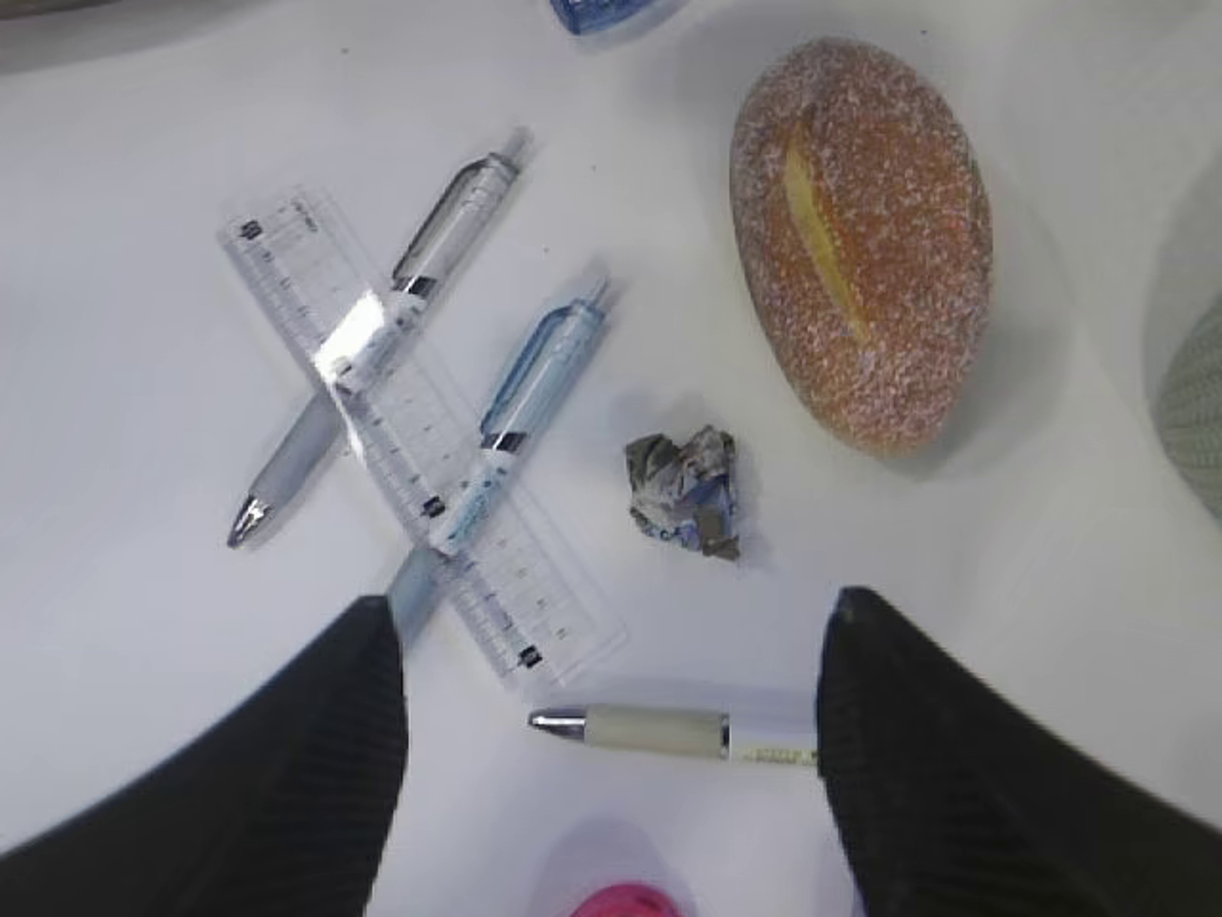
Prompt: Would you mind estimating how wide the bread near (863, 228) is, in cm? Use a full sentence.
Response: Width-wise, the bread near (863, 228) comes in at 6.1 cm.

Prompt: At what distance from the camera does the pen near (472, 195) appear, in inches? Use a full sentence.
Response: From where the picture was taken, the pen near (472, 195) is about 11.2 in away.

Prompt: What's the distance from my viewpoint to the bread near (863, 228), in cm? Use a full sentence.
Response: From the lens, the bread near (863, 228) is about 22.9 cm away.

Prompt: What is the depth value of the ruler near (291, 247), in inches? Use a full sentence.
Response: The range from the camera to the ruler near (291, 247) is 11.3 in.

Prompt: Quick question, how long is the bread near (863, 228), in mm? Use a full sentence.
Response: The real-world length of the bread near (863, 228) comes to approximately 113 mm.

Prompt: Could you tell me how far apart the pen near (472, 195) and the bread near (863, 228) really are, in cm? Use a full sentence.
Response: Going straight from the pen near (472, 195) to the bread near (863, 228) covers 12.0 cm.

